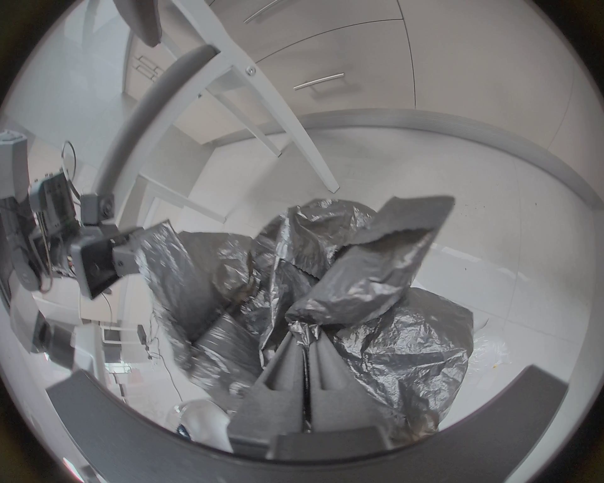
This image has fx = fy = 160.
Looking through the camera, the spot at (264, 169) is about 647 mm away.
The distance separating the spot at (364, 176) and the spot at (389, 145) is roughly 137 mm.
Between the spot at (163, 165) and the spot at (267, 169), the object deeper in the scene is the spot at (163, 165).
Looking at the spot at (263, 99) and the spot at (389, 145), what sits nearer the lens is the spot at (263, 99).
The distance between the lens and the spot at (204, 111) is 562 mm.
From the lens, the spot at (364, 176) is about 422 mm away.
